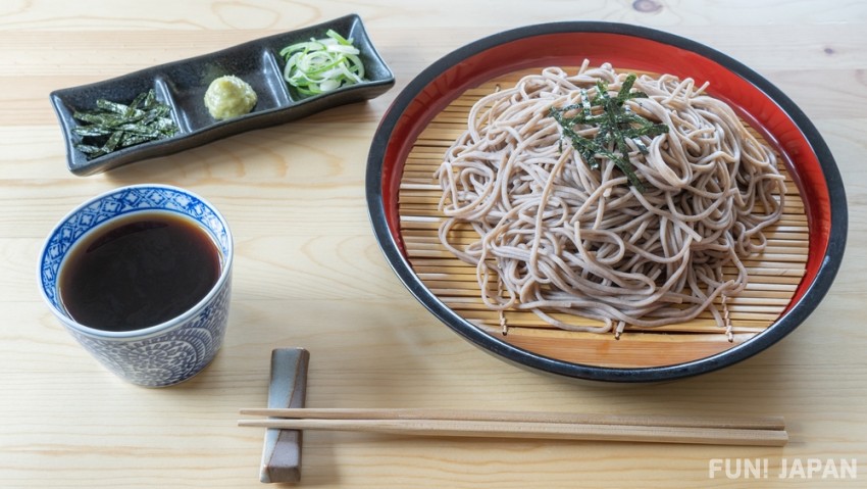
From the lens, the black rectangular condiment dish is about 54.8 cm away.
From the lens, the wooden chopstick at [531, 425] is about 41.1 cm away.
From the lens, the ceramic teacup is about 38.9 cm away.
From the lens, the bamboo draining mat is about 43.0 cm away.
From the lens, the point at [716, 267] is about 46.5 cm away.
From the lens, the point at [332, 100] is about 53.1 cm away.
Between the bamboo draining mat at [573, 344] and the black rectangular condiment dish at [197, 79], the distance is 25.0 cm.
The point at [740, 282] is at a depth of 45.6 cm.
